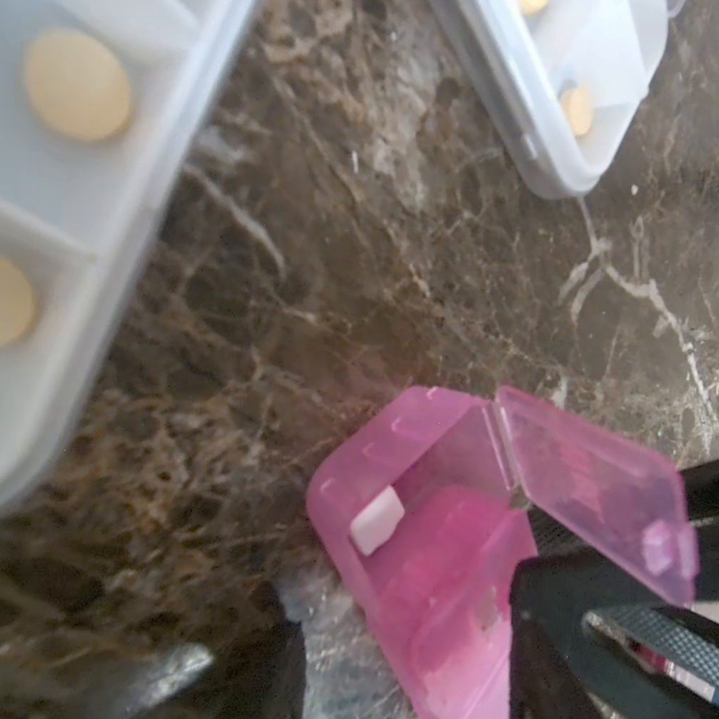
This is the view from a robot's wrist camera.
- forward distance from fingertips along the gripper's axis to the translucent pink weekday pillbox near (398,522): 1.8cm
- the marble horizontal side vs hand: Left
- the translucent pink weekday pillbox vertical offset from gripper line, tool frame: 1.4cm up
